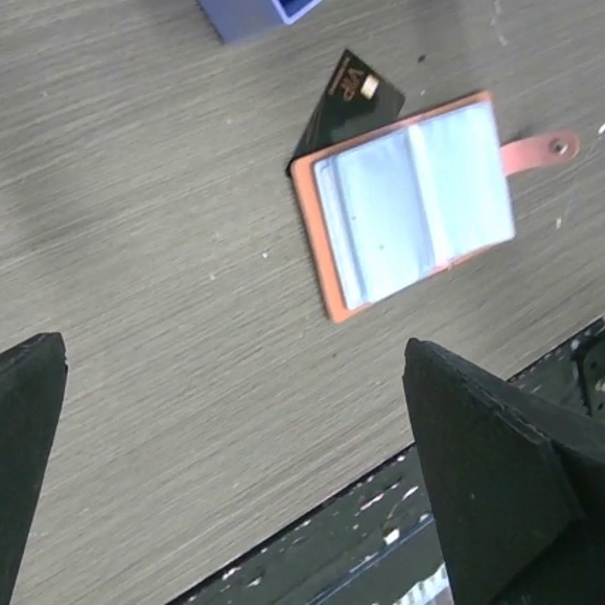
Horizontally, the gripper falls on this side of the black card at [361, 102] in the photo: left
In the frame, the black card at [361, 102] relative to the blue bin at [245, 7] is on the right.
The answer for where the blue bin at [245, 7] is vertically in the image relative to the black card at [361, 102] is up.
